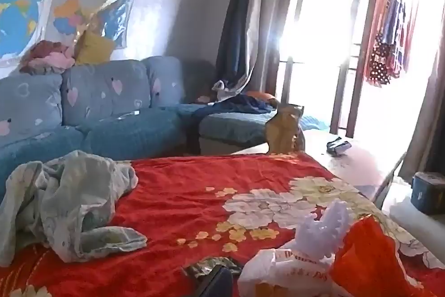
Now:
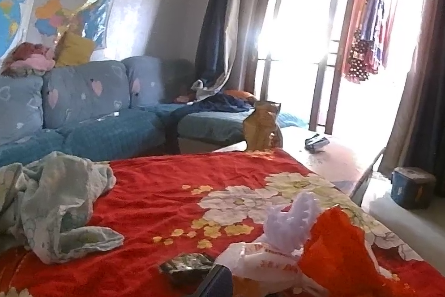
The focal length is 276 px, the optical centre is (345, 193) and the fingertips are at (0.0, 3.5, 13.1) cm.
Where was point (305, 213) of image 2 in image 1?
[338, 223]
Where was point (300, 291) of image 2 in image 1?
out of view
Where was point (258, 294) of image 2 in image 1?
out of view
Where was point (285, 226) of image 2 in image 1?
[318, 234]
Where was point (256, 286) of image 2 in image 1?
[285, 293]
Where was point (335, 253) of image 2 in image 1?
[366, 262]
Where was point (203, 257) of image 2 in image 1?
[229, 261]
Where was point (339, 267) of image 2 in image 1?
[370, 276]
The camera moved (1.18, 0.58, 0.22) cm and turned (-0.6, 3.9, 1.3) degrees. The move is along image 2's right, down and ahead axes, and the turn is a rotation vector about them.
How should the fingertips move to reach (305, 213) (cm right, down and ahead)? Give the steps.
Same point in image 1: (338, 223)
Lens distortion: small
Corrected for the turn = (338, 223) rotated by (0.6, -3.9, -1.3) degrees = (320, 221)
Disparity in x = 320 - 305 = 15 px
Pixels from centre = 320 - 345 = -25 px
Depth = (focal length × move right - pixels from centre × move ahead) / disparity = (276 × 1.18 - (-25) × 0.22) / 15 = (325.68 - (-5.5)) / 15 = 331.18 / 15 = 22.1 cm
Right of the camera = (x - centre x) × depth / focal length = (305 - 345) × 22.1 / 276 = -3.2 cm
Down from the camera = (y - centre y) × depth / focal length = (213 - 193) × 22.1 / 276 = 1.6 cm
From the fingertips = (right, down, depth) - fingertips = (-3.2, 1.6, 22.1) - (0.0, 3.5, 13.1) = (-3.2, -1.9, 9.0) cm
Between the fingers? no
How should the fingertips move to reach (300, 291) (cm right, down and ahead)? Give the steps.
Same point in image 1: out of view, so can't triangulate
Depth ≈ 25.9 cm
Right of the camera ≈ -4.5 cm
Down from the camera ≈ 9.8 cm
From the fingertips = (right, down, depth) - fingertips = (-4.5, 9.8, 25.9) - (0.0, 3.5, 13.1) = (-4.5, 6.3, 12.8) cm
Between the fingers? no
